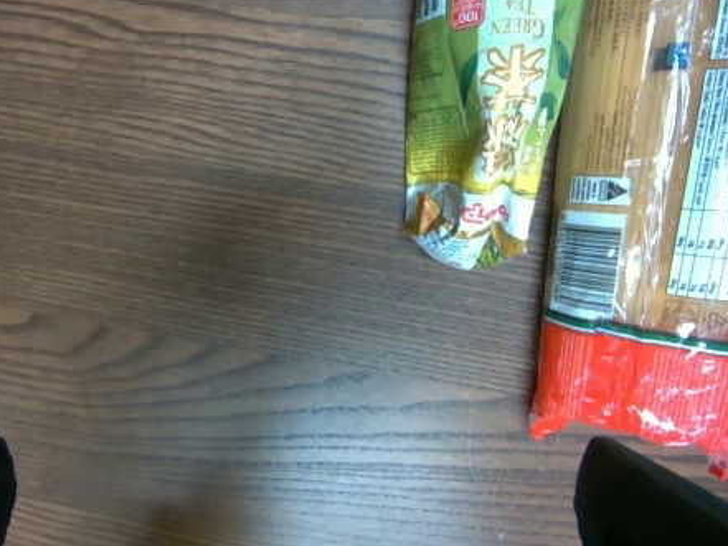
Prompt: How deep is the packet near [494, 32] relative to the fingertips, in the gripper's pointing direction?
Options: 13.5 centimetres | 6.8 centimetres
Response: 13.5 centimetres

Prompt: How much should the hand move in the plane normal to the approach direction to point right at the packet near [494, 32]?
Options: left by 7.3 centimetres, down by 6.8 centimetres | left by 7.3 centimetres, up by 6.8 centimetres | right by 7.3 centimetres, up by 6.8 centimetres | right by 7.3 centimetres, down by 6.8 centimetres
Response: right by 7.3 centimetres, up by 6.8 centimetres

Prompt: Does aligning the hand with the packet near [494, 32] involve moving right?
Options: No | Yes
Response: Yes

